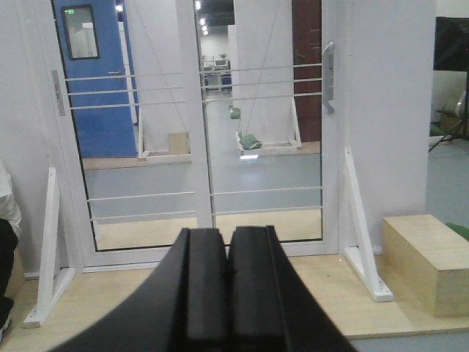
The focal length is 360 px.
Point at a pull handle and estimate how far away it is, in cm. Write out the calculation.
Pixel: (327, 53)
Edges: (328, 43), (328, 113)
Span in the image = 113 - 43 = 70 px
Physical span ≈ 31.2 cm
Depth = focal length * physical span / span in the image = 360 * 31.2 / 70 = 160.5 cm
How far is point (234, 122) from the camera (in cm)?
175.7
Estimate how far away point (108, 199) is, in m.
1.858
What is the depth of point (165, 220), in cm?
190.6
